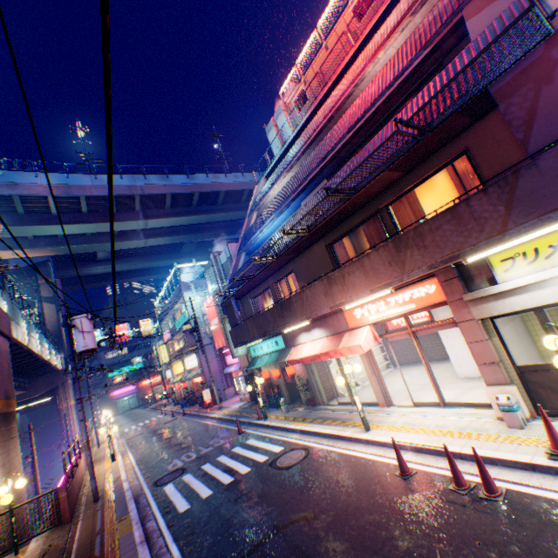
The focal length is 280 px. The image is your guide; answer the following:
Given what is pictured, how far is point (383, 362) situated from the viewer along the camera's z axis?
1700 cm

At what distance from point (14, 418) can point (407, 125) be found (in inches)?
714

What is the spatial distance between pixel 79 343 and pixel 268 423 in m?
9.68

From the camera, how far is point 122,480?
1313 cm

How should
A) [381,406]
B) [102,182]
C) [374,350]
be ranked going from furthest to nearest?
[102,182] → [374,350] → [381,406]

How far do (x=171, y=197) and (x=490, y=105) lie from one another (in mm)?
34152

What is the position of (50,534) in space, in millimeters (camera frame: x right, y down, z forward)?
(-7678, 8555, 9359)

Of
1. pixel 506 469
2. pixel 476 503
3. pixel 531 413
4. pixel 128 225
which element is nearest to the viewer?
pixel 476 503

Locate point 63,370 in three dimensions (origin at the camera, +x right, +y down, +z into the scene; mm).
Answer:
(-27868, 11879, 36031)

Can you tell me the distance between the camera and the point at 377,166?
8.12 m

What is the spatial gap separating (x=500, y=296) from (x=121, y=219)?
37264mm

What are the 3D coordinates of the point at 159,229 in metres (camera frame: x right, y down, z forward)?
(-17.60, -7.23, 40.97)

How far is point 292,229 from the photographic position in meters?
10.4

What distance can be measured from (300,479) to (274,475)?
1185 millimetres

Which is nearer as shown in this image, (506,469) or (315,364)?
(506,469)

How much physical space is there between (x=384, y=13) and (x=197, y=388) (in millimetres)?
35155

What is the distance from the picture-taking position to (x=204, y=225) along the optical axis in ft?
145

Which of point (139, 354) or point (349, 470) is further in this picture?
point (139, 354)

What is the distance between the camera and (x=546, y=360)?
8.73 meters

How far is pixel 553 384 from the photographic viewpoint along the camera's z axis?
6.46 meters

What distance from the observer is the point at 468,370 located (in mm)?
10938

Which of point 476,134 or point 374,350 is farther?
point 374,350

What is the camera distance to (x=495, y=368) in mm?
7180
